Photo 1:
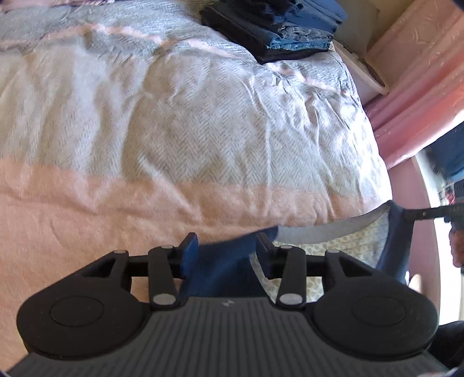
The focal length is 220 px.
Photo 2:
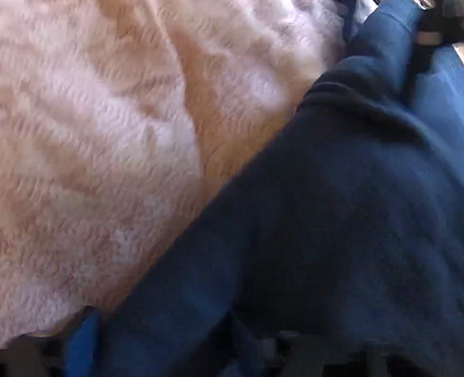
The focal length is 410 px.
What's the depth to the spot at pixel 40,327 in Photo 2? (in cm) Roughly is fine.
13
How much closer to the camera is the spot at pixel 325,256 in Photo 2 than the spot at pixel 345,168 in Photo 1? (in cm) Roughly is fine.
17
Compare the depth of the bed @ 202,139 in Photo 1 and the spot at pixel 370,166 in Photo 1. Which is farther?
spot at pixel 370,166 in Photo 1
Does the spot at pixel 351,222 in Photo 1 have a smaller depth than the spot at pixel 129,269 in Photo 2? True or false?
False.
